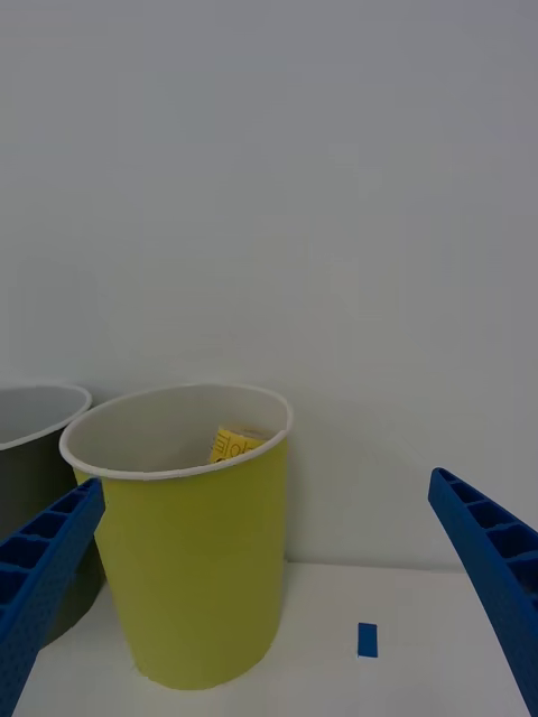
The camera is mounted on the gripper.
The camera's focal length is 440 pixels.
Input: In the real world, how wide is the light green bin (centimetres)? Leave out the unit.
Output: 16
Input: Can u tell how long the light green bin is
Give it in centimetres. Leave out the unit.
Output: 28
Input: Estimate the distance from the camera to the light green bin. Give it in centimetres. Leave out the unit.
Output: 34
